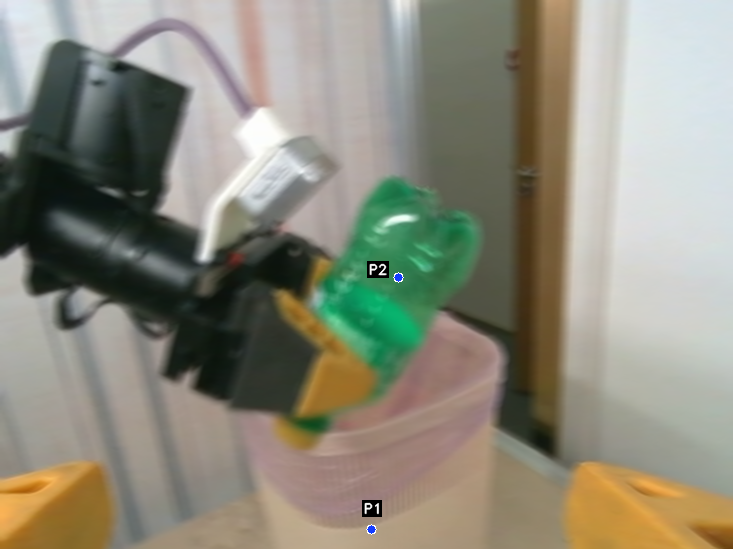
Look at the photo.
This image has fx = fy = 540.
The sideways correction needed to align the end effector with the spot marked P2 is 27 millimetres to the right.
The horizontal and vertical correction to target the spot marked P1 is 29 millimetres to the right and 313 millimetres down.
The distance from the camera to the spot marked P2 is 246 millimetres.
